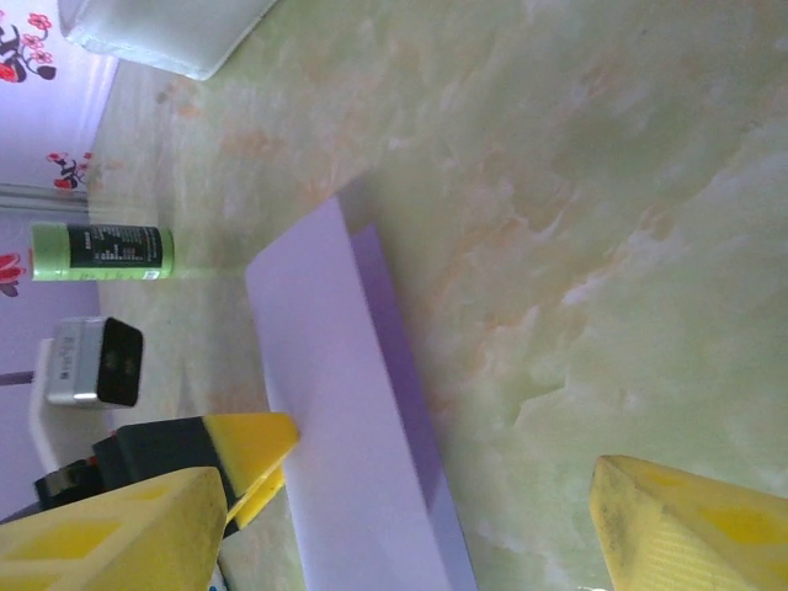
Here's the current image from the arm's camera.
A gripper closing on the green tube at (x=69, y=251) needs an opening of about 5cm.
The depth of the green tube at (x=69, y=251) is 39cm.
